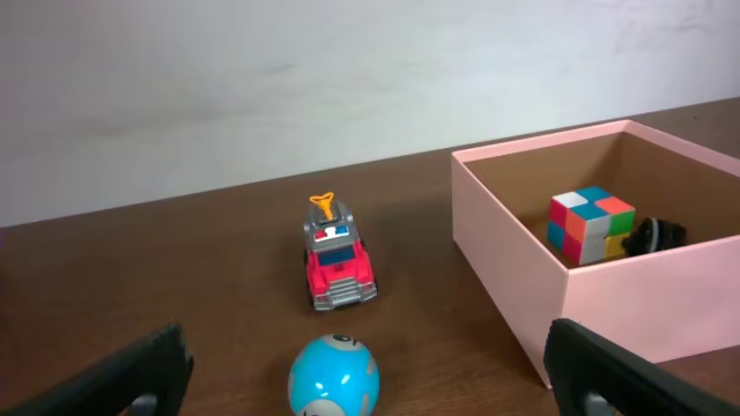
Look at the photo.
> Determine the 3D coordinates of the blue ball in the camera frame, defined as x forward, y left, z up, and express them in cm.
(22.6, 2.1, -10.2)
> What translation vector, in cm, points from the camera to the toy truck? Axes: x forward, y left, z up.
(32.7, 2.4, -6.6)
